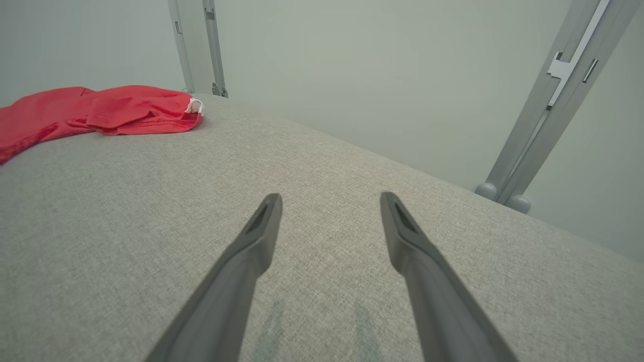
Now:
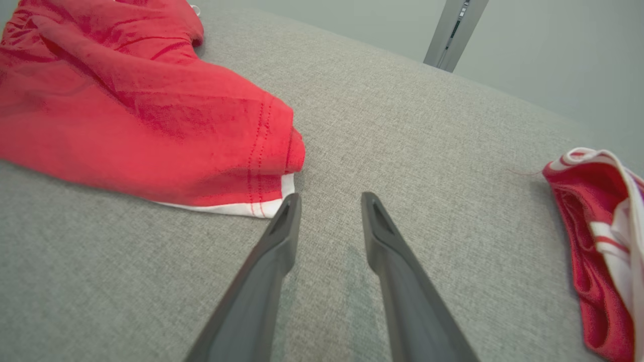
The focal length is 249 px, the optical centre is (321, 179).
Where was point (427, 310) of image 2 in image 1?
on the gripper
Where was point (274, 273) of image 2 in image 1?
on the gripper
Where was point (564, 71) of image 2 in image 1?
out of view
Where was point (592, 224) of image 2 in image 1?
out of view
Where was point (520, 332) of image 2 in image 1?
out of view
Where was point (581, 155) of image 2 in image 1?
out of view
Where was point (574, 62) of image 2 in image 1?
out of view
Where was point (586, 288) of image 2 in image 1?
out of view
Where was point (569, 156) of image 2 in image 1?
out of view
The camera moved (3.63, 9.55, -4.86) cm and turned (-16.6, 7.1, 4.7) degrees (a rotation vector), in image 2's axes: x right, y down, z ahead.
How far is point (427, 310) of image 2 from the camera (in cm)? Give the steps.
Same point in image 1: it moves with the camera, so can't triangulate
Depth ≈ 6.1 cm
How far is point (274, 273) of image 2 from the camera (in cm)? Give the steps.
Same point in image 1: it moves with the camera, so can't triangulate
Depth ≈ 7.3 cm
